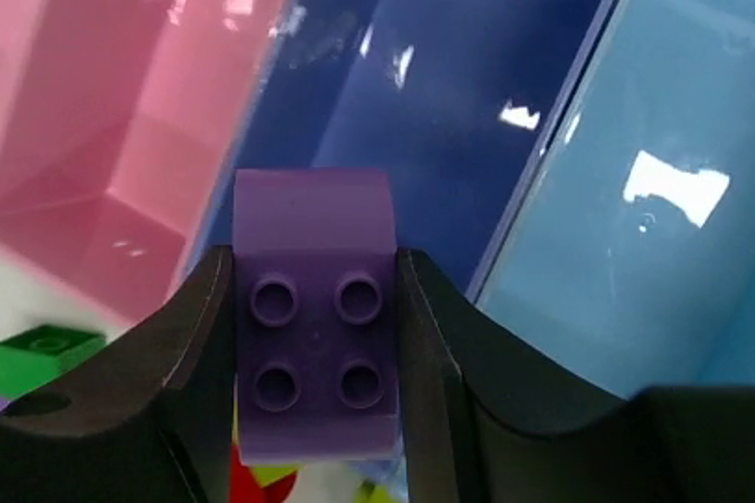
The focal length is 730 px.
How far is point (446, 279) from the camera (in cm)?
12.3
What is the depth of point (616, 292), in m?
0.233
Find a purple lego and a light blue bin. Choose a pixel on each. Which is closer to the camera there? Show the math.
Purple lego: at (312, 231), depth: about 13.9 cm
Light blue bin: at (709, 227), depth: about 22.3 cm
Comparison: 13.9 < 22.3
Answer: purple lego
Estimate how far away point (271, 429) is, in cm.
14.2
